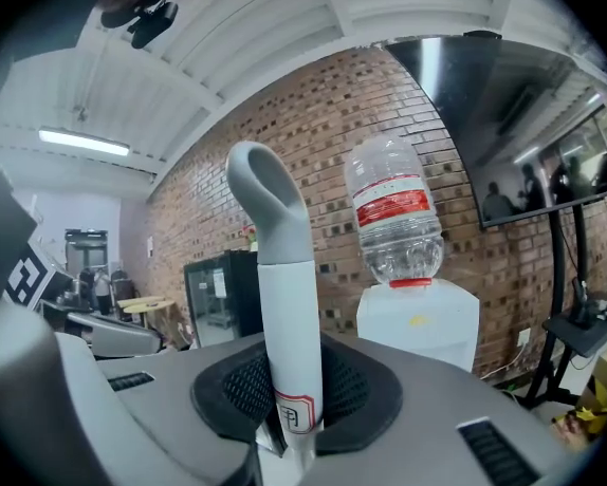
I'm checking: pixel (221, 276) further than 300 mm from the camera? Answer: Yep
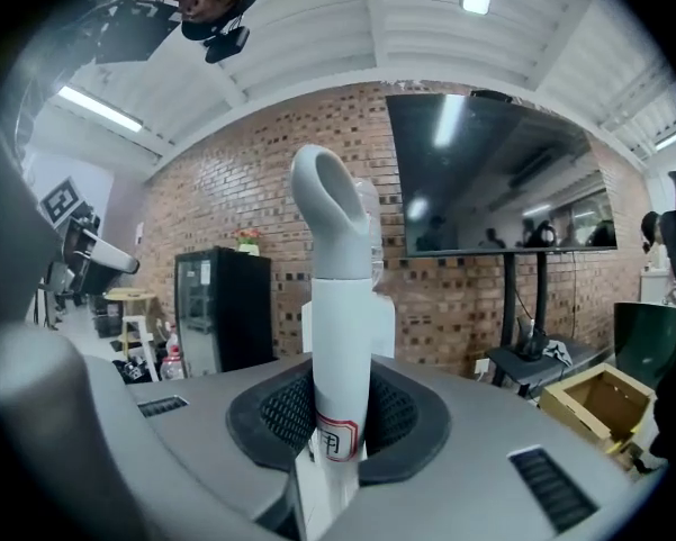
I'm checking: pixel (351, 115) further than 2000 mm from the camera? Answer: Nope
